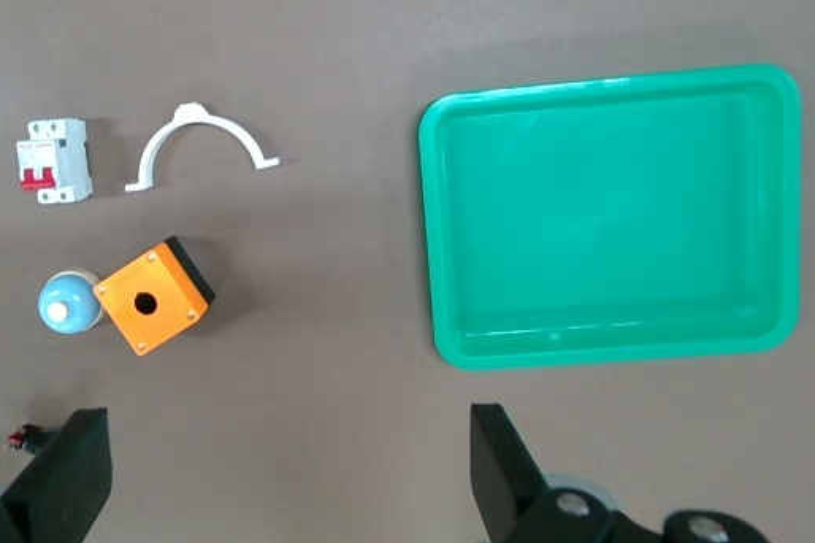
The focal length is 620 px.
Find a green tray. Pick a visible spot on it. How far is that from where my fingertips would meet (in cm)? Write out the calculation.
Where the fingertips would meet: pixel (290, 416), depth ≈ 16.4 cm
Green tray: pixel (609, 216), depth ≈ 58.3 cm
Forward = object depth − fingertip depth = 58.3 − 16.4 = 41.9 cm
Right of the fingertips ≈ 27.7 cm
Down from the fingertips ≈ -3.7 cm
Total distance = √(forward² + right² + down²) = √(41.9² + 27.7² + (-3.7)²) = 50.4 cm
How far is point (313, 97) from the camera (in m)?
0.59
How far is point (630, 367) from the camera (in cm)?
60.5
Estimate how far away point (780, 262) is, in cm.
55.7
